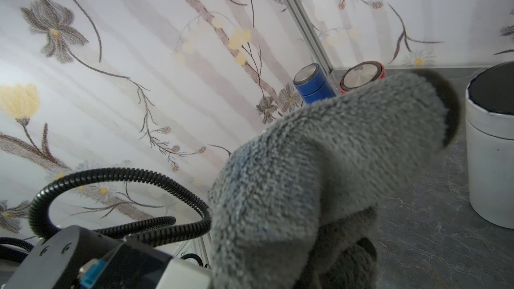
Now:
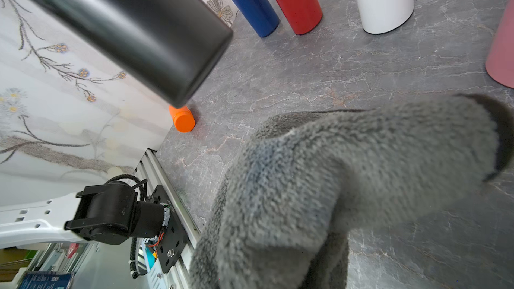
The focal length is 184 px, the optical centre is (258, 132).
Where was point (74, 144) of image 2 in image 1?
[153, 205]
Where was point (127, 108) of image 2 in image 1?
[199, 177]
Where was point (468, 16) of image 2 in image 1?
out of view
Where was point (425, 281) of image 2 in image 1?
out of view
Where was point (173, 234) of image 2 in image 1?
out of view
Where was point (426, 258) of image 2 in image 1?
out of view
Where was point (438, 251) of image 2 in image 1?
out of view
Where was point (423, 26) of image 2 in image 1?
out of view
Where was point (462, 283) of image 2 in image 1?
out of view
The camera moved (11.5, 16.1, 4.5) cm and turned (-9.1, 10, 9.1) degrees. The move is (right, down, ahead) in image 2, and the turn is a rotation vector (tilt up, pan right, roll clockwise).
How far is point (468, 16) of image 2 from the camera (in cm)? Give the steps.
Same point in image 1: out of view, so can't triangulate
Estimated depth ~ 21.7 cm
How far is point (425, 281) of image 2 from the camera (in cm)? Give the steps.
Same point in image 1: out of view, so can't triangulate
Estimated depth ~ 15.5 cm
